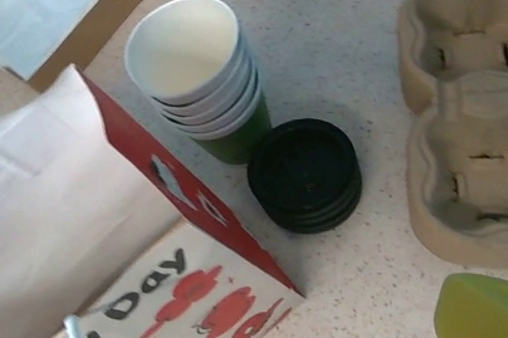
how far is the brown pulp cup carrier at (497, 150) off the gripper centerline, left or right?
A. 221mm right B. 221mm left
A
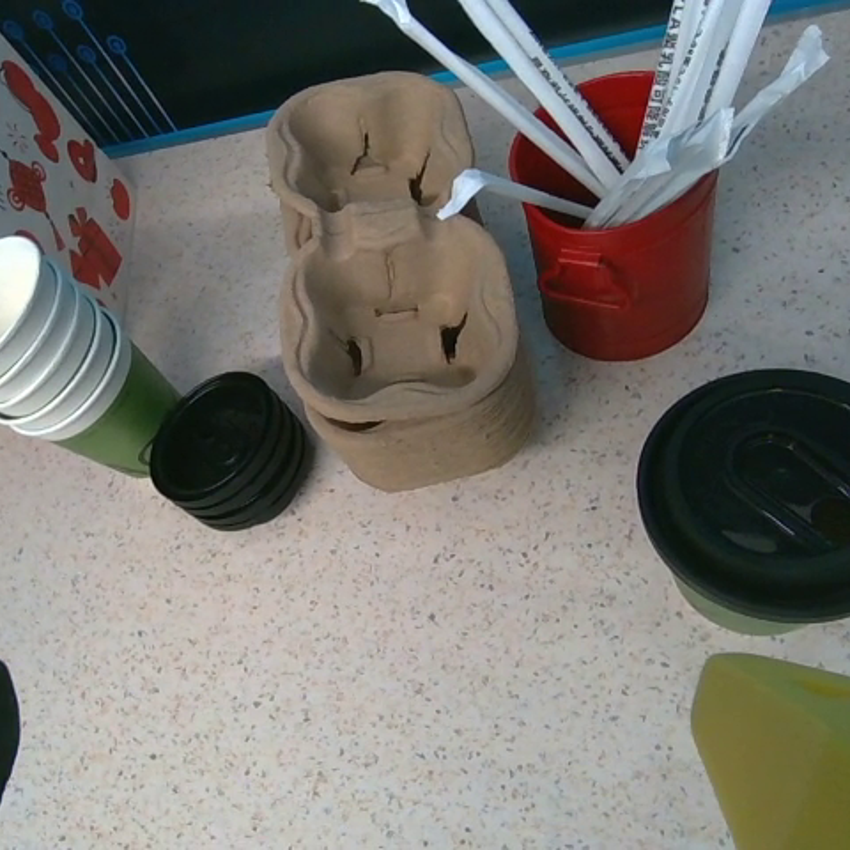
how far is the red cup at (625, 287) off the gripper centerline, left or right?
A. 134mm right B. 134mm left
A
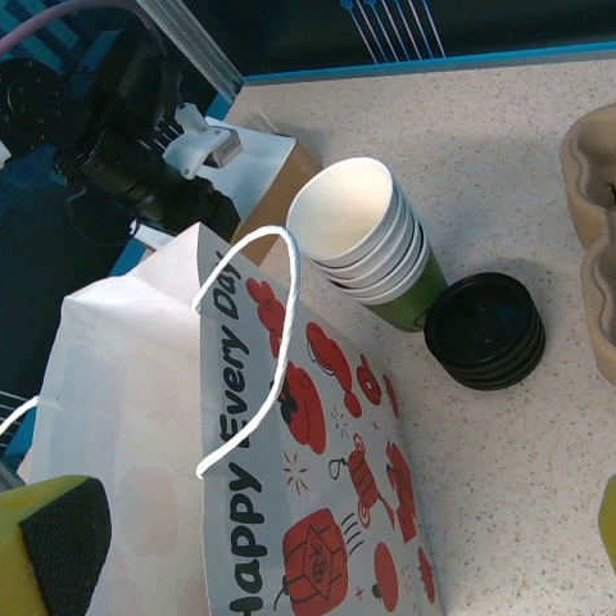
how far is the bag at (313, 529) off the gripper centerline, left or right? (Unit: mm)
16mm left
